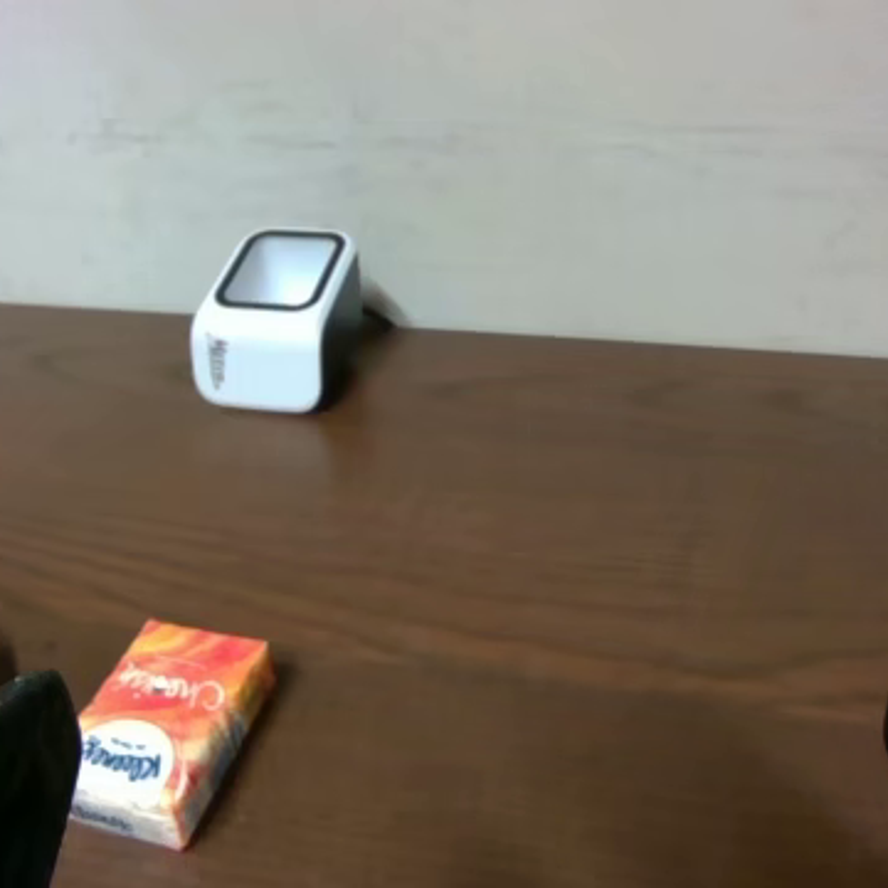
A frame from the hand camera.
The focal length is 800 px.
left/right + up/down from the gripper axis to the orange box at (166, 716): The in-plane displacement from the gripper axis to the orange box at (166, 716) amounts to 104 millimetres left and 127 millimetres down.
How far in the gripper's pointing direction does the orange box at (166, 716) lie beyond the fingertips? Close to 135 millimetres.
